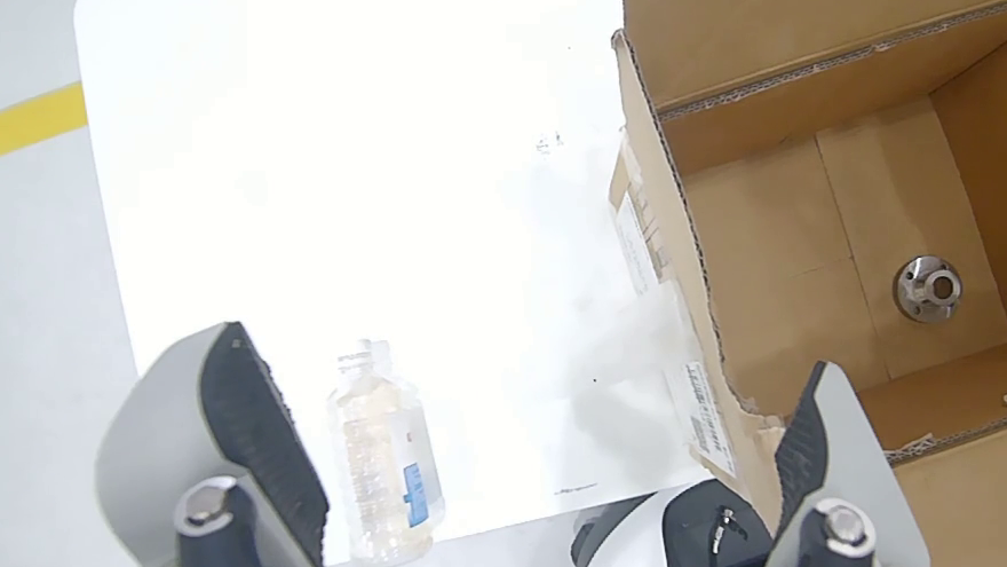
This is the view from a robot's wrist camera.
width of the round metal flange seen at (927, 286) less than 3 centimetres?
[A] Yes
[B] No
B
which way should the round metal flange move sideways to be horizontally centered in the image? pick one please.
[A] left
[B] right
A
In camera-relative terms, what left/right, up/down and forward/back movement carries the box seen at (871, 47) to the position of the round metal flange seen at (927, 286)?
[A] left 12.1 centimetres, up 12.8 centimetres, forward 12.5 centimetres
[B] right 12.1 centimetres, down 12.8 centimetres, forward 12.5 centimetres
[C] right 12.1 centimetres, up 12.8 centimetres, forward 12.5 centimetres
[D] left 12.1 centimetres, down 12.8 centimetres, forward 12.5 centimetres
B
